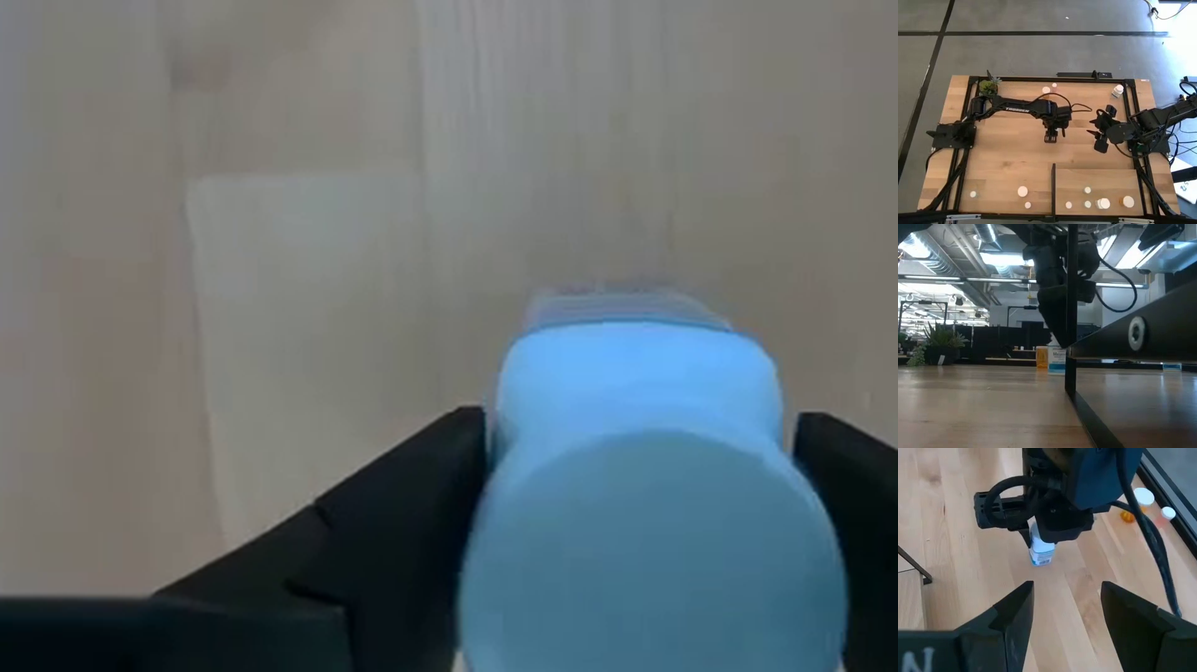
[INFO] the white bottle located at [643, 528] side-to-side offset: left by 0.1 inches
